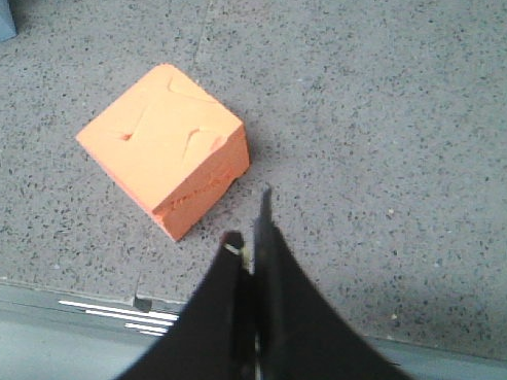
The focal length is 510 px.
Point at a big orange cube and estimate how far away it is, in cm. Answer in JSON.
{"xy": [166, 141], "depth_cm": 25.2}
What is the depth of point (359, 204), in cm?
29.1
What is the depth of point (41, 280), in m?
0.286
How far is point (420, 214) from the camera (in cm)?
28.7
